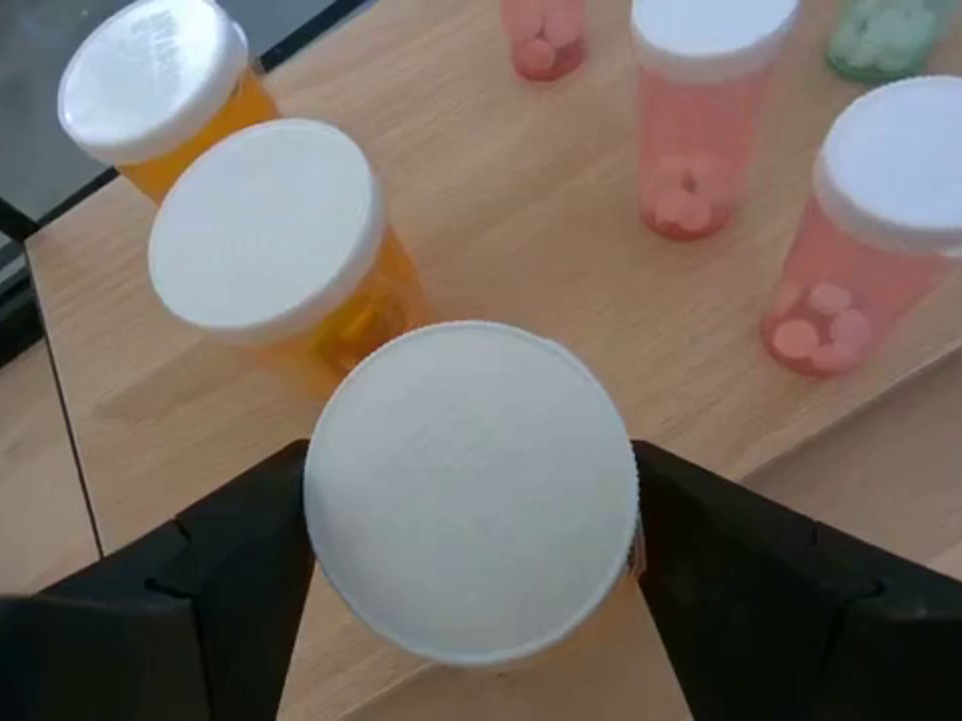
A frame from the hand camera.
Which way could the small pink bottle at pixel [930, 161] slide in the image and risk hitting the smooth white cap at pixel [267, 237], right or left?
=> left
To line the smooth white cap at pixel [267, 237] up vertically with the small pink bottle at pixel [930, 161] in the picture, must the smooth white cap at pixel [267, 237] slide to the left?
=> no
